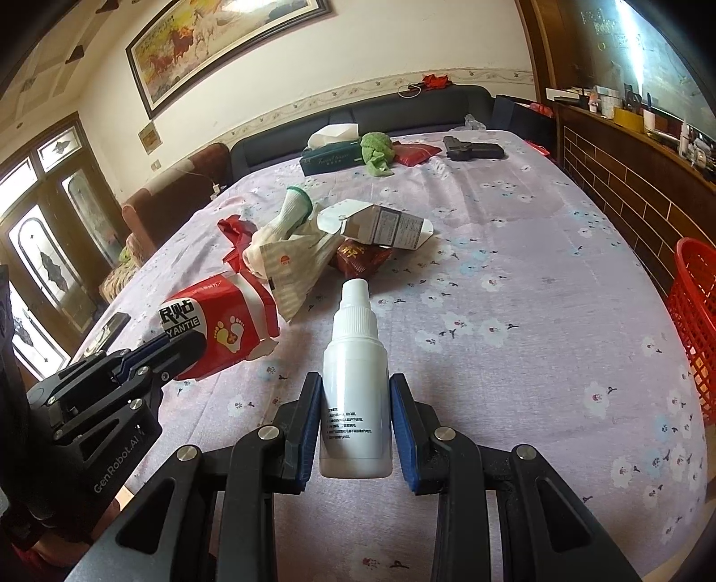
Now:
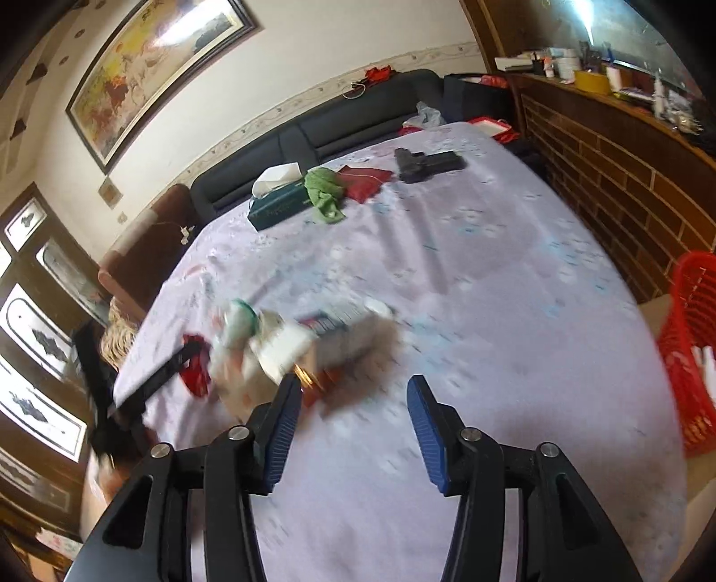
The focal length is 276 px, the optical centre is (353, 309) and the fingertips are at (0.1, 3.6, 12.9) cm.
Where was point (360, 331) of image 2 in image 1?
[409, 227]
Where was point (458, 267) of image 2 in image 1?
[495, 212]
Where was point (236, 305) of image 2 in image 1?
[295, 192]
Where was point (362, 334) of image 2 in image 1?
[409, 232]
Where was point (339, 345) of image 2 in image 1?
[390, 228]
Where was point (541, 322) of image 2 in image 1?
[563, 256]
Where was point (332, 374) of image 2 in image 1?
[377, 259]
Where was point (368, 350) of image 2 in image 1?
[410, 252]
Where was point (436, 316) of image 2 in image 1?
[474, 238]
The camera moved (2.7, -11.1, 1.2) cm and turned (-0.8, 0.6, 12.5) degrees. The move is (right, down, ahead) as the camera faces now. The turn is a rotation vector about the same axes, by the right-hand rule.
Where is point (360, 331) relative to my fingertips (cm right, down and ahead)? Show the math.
In image 1: (409, 227)
Lens distortion: small
Corrected for the turn = (409, 227) rotated by (0.8, -0.6, -12.5) degrees = (387, 213)
Parallax in y = 213 - 331 = -118 px
Pixels from centre = 213 - 309 = -96 px
Depth = (focal length × move down - pixels from centre × move ahead) / parallax = (276 × (-11.1) - (-96) × 1.2) / (-118) = (-3063.6 - (-115.2)) / (-118) = -2948.4 / (-118) = 25.0 cm
Right of the camera = (x - centre x) × depth / focal length = (360 - 353) × 25.0 / 276 = 0.6 cm
Down from the camera = (y - centre y) × depth / focal length = (331 - 309) × 25.0 / 276 = 2.0 cm
From the fingertips = (right, down, depth) - fingertips = (0.6, 2.0, 25.0) - (0.1, 3.6, 12.9) = (0.5, -1.6, 12.1) cm
Is that point where the fingertips would close? no
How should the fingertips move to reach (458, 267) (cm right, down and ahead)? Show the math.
In image 1: (495, 212)
Lens distortion: too large to triangulate
Estimated depth ≈ 27.8 cm
Right of the camera ≈ 11.4 cm
Down from the camera ≈ -4.6 cm
From the fingertips = (right, down, depth) - fingertips = (11.4, -4.6, 27.8) - (0.1, 3.6, 12.9) = (11.3, -8.2, 14.9) cm
Is that point where the fingertips would close? no
